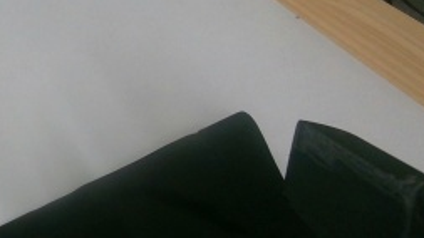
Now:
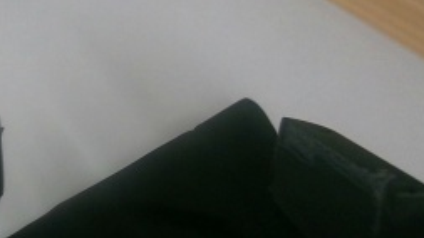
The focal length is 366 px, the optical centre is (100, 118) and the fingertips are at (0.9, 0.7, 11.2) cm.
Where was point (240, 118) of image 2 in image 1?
[236, 129]
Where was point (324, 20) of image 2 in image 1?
[320, 53]
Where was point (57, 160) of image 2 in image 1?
[61, 156]
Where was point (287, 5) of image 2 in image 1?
[288, 37]
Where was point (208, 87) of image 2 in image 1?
[209, 101]
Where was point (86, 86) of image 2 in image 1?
[96, 94]
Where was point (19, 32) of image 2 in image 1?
[49, 44]
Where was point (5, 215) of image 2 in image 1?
[13, 200]
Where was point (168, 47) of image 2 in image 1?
[176, 65]
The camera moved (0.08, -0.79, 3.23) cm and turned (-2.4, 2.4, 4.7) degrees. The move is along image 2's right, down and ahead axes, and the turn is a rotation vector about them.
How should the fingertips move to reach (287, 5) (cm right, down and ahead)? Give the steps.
Match in image 1: (288, 37)
Lens distortion: small
Corrected for the turn = (288, 37) rotated by (2.4, -2.4, -4.7) degrees = (263, 8)
Disparity in x = 263 − 287 = -24 px
Pixels from centre = 263 − 100 = 163 px
Depth = (focal length × move right − pixels from centre × move ahead) ÷ disparity = (366 × 0.08 − 163 × 3.23) ÷ (-24) = (29.28 − 526.49) ÷ (-24) = -497.21 ÷ (-24) = 20.7 cm
Right of the camera = (x − centre x) × depth ÷ focal length = (287 − 100) × 20.7 ÷ 366 = 10.6 cm
Down from the camera = (y − centre y) × depth ÷ focal length = (5 − 118) × 20.7 ÷ 366 = -6.4 cm
Offset = (right, down, depth) − fingertips = (10.6, -6.4, 20.7) − (0.9, 0.7, 11.2) = (9.7, -7.1, 9.5) cm
Is that point where the fingertips would close? no
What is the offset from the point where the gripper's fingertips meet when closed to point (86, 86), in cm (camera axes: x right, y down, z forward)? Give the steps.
Match in image 1: (96, 94)
Lens distortion: small
Corrected for the turn = (96, 94) rotated by (2.4, -2.4, -4.7) degrees = (78, 80)
Disparity in x = 78 − 86 = -8 px, too small to triangulate
Depth ≈ 17.6 cm
Right of the camera = (x − centre x) × depth ÷ focal length = (86 − 100) × 17.6 ÷ 366 = -0.7 cm
Down from the camera = (y − centre y) × depth ÷ focal length = (86 − 118) × 17.6 ÷ 366 = -1.5 cm
Offset = (right, down, depth) − fingertips = (-0.7, -1.5, 17.6) − (0.9, 0.7, 11.2) = (-1.6, -2.2, 6.4) cm
Is that point where the fingertips would close? no
